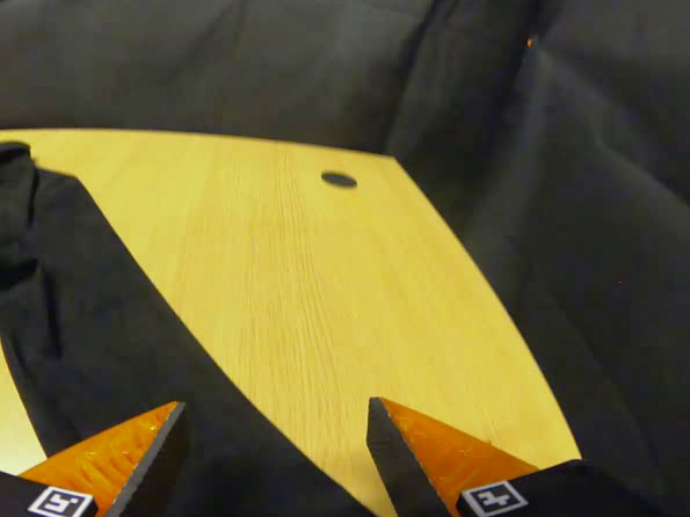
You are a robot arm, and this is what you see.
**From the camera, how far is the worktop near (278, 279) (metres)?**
around 0.347 metres

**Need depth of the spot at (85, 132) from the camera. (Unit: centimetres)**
around 56.3 centimetres

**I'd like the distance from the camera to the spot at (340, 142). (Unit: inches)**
around 29.5 inches

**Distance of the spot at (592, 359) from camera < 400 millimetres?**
no

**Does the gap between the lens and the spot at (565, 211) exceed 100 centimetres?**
no

